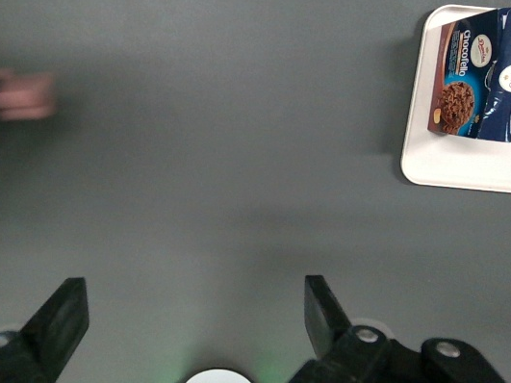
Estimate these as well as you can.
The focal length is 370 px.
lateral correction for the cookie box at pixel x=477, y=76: Right
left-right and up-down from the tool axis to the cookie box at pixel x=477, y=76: Right by 31.1 cm, then up by 10.0 cm
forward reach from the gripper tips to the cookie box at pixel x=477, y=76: 28.2 cm
